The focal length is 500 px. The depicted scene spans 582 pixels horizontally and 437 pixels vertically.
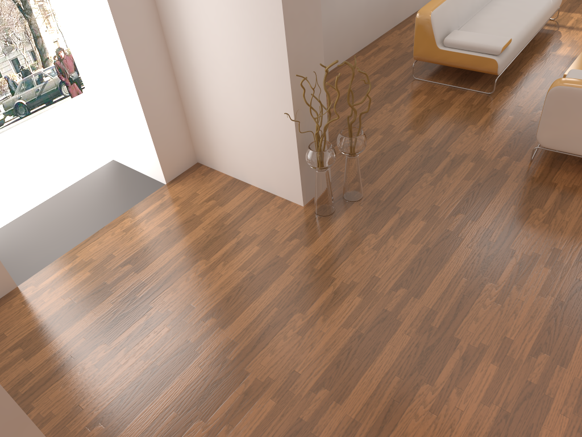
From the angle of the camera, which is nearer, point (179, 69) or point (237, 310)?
point (237, 310)

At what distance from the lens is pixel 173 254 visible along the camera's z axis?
3.40 m

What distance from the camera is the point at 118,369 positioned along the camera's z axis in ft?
9.04

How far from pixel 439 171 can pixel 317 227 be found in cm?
109

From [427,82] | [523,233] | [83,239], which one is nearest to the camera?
[523,233]

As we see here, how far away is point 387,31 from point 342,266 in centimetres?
385

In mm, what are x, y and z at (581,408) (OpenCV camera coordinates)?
(1349, 880, 2339)

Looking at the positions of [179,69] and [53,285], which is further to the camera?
[179,69]

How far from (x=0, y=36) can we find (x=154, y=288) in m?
3.17

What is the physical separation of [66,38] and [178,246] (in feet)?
5.82

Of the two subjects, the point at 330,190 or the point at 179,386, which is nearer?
the point at 179,386

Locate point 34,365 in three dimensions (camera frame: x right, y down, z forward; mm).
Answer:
(-1440, 821, 2829)

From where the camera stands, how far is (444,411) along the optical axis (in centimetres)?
239

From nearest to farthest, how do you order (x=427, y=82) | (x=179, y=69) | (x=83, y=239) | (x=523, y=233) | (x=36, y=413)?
(x=36, y=413) → (x=523, y=233) → (x=179, y=69) → (x=83, y=239) → (x=427, y=82)

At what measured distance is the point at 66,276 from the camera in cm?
334

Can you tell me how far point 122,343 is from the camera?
2883 millimetres

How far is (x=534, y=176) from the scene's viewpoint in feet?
12.0

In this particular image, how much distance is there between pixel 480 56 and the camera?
446cm

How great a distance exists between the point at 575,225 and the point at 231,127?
240cm

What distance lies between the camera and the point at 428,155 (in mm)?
3991

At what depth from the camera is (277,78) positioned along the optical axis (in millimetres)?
3077

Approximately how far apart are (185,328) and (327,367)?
2.84 ft

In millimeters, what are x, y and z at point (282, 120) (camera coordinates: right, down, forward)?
(-57, -633, 3273)
